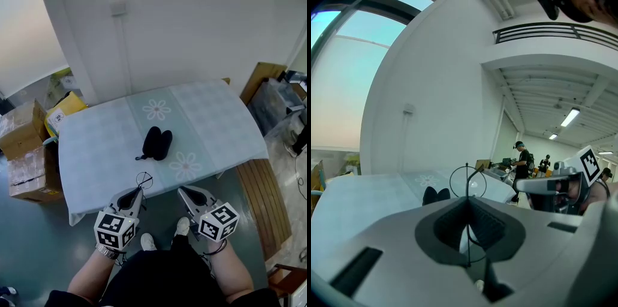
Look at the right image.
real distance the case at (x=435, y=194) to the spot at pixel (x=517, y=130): 5.09m
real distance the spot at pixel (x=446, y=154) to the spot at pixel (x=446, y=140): 0.19m
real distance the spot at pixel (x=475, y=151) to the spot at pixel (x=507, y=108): 2.01m
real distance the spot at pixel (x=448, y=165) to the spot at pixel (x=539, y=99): 2.69m
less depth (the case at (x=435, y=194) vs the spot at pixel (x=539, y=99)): the case at (x=435, y=194)
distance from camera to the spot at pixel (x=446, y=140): 1.09m
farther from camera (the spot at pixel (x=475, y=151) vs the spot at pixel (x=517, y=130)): the spot at pixel (x=517, y=130)
